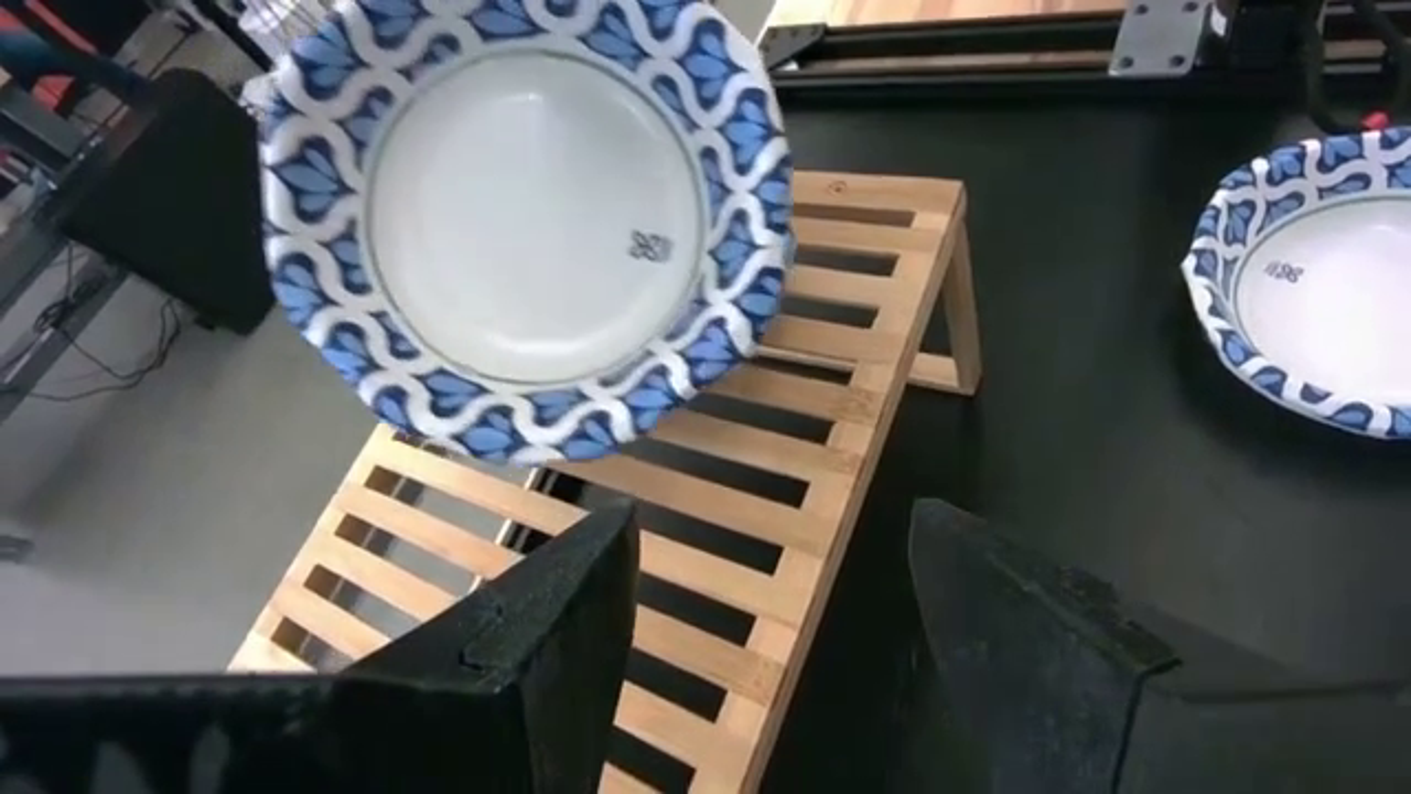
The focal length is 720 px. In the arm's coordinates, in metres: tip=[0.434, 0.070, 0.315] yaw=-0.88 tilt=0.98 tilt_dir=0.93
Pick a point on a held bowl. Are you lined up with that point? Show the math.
Held bowl: at (519, 210)
Spot straight below the gripper: (949, 771)
Error right in the image ≈ -0.113 m
Error up in the image ≈ 0.178 m
Image right, in the arm's axes = (cos(yaw), sin(yaw)) = (cos(-0.88), sin(-0.88)) = (0.637, -0.771)
Image up, in the arm's axes = (-sin(yaw), cos(yaw)) = (0.771, 0.637)
Move = error right * image right + error up * image up = -0.113 * (0.637, -0.771) + 0.178 * (0.771, 0.637) = (0.065, 0.201) m
New position = tip + move = (0.434, 0.070) + (0.065, 0.201) = (0.499, 0.271) m
Distance to move = sqrt(0.065^2 + 0.201^2) = 0.211 m
Lined up (within 0.02 m)? 0.211 >= 0.02, so no
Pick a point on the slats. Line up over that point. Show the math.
Slats: at (750, 508)
Spot straight below the gripper: (949, 771)
Error right in the image ≈ -0.047 m
Error up in the image ≈ 0.074 m
Image right, in the arm's axes = (cos(yaw), sin(yaw)) = (cos(-0.88), sin(-0.88)) = (0.637, -0.771)
Image up, in the arm's axes = (-sin(yaw), cos(yaw)) = (0.771, 0.637)
Move = error right * image right + error up * image up = -0.047 * (0.637, -0.771) + 0.074 * (0.771, 0.637) = (0.027, 0.083) m
New position = tip + move = (0.434, 0.070) + (0.027, 0.083) = (0.461, 0.153) m
Distance to move = sqrt(0.027^2 + 0.083^2) = 0.087 m
Lined up before the move (within 0.02 m)? 0.087 >= 0.02, so no
